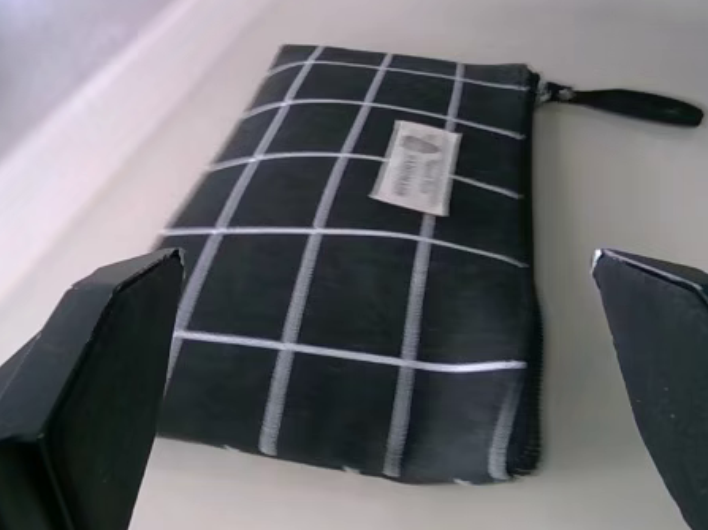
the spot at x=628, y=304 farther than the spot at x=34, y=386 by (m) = 0.03
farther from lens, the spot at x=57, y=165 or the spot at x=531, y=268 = spot at x=57, y=165
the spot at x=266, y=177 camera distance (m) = 0.24
